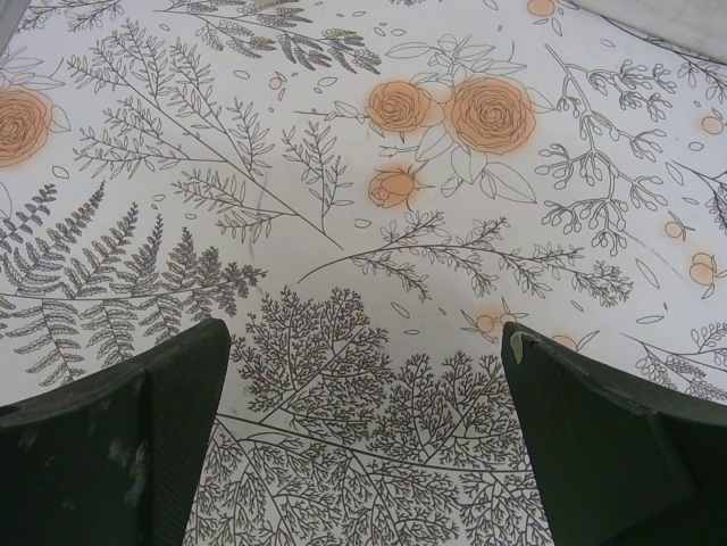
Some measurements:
* **the spot at (190, 155) range from camera (metres):** 0.194
* **additional distance the spot at (26, 91) beyond the spot at (612, 377) (metres):** 0.112
* **depth at the spot at (512, 241) (metres):** 0.182
* **the spot at (465, 187) range from camera (metres):** 0.188
* **the spot at (471, 355) depth (metres):** 0.170
